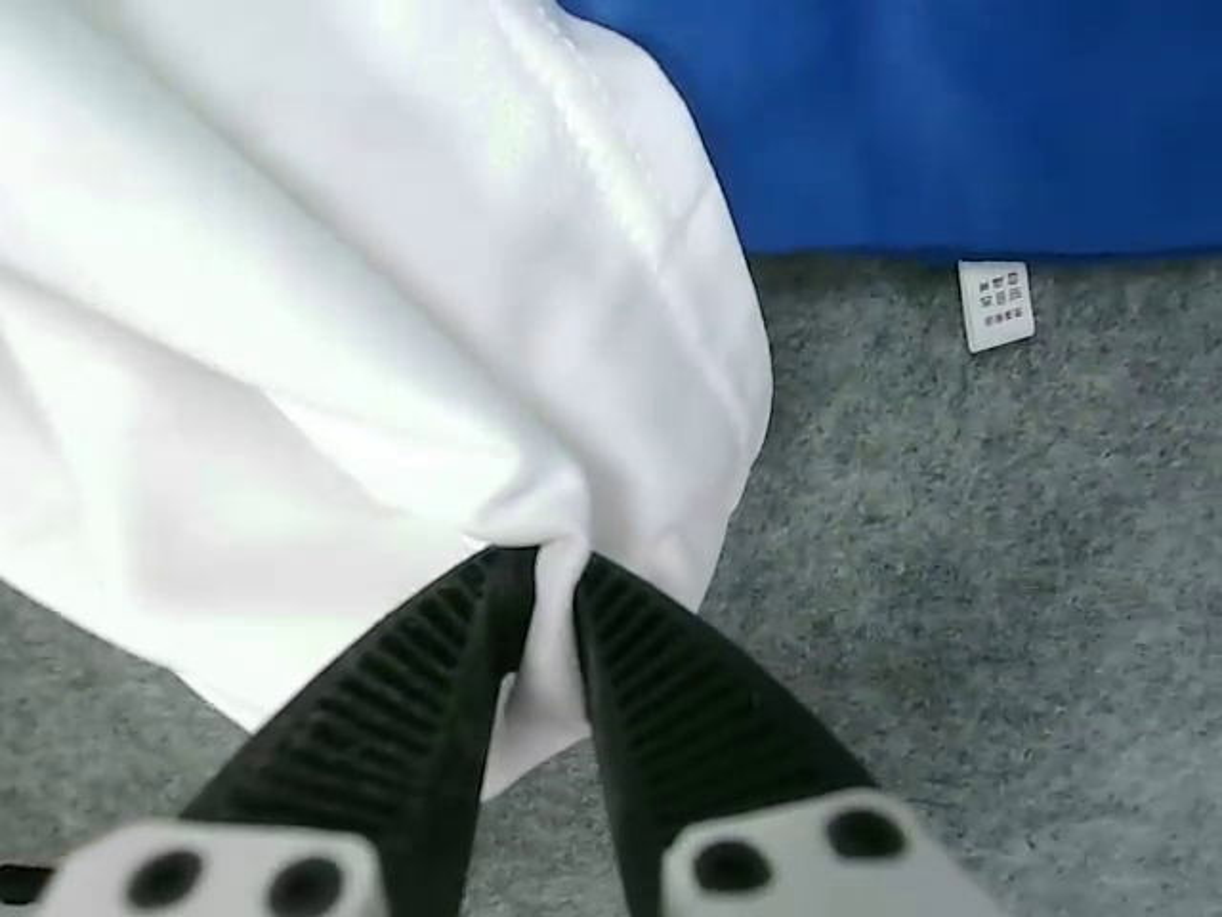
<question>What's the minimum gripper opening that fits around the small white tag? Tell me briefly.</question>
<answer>The small white tag has a width of 1.3 centimetres.</answer>
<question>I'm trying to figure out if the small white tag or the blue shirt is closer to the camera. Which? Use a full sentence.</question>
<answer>Comparing the small white tag with the blue shirt, the nearer to the camera is the blue shirt.</answer>
